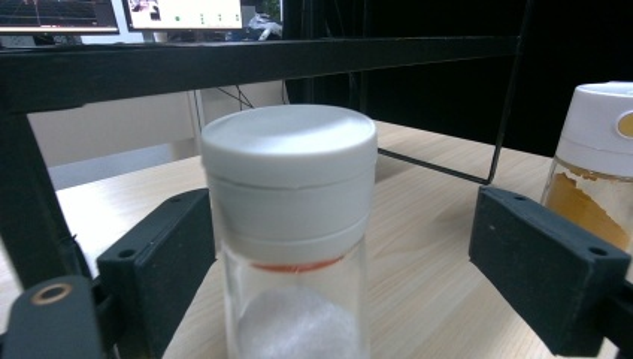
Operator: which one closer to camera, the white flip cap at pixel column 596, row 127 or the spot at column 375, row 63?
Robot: the spot at column 375, row 63
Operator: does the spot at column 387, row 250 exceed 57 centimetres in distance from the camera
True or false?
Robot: false
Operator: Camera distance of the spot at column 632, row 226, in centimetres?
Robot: 26.1 centimetres
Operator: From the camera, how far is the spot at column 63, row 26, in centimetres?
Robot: 134.1 centimetres
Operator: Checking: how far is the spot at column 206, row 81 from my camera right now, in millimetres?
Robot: 140 millimetres
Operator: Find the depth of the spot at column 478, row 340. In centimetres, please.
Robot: 21.1 centimetres
